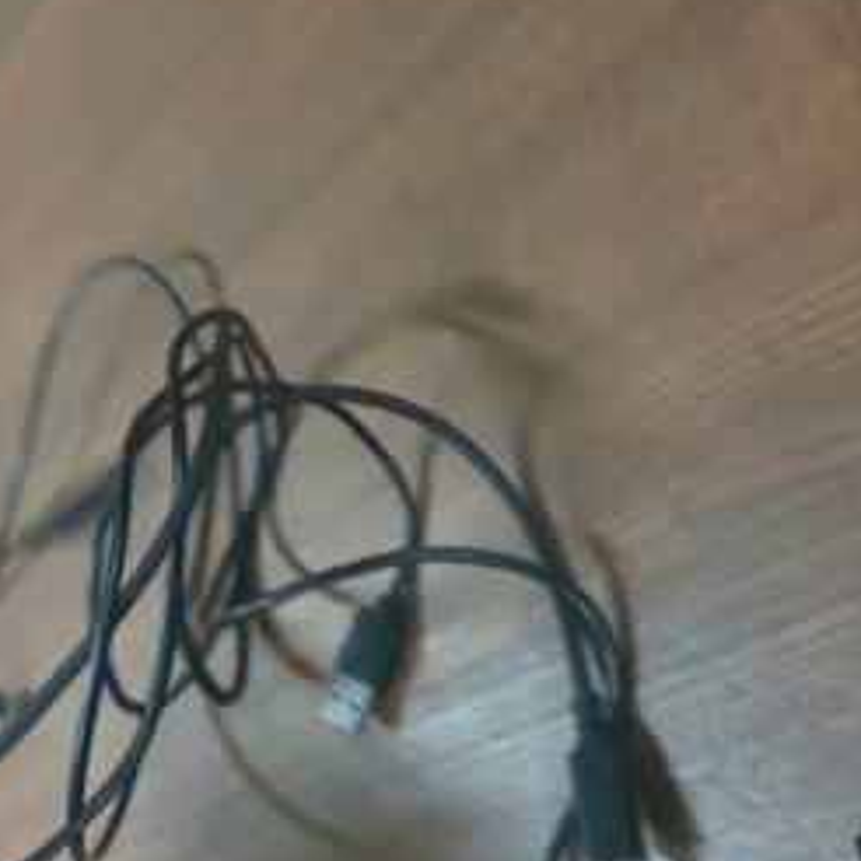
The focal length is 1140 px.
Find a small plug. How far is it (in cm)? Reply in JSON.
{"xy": [372, 649], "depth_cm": 29.3}
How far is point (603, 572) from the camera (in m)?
0.251
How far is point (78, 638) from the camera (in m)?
0.409
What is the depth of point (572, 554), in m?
0.258
